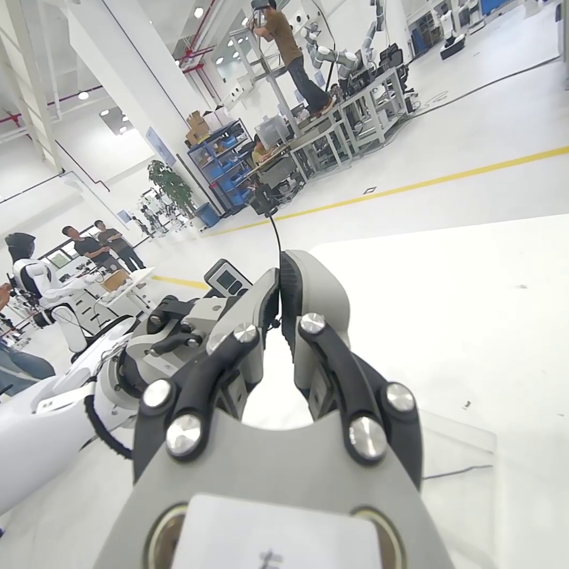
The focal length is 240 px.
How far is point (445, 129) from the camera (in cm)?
282.0
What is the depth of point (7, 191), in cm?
526.7
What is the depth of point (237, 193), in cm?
509.1
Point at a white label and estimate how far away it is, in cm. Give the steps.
Pixel: (225, 532)
Edge pixels: (182, 531), (375, 531)
Apparent span = 375 − 182 = 193 px
True span ≈ 3.6 cm
Distance from the camera = focal length × true span ÷ apparent span = 240 × 3.6 ÷ 193 = 4.5 cm
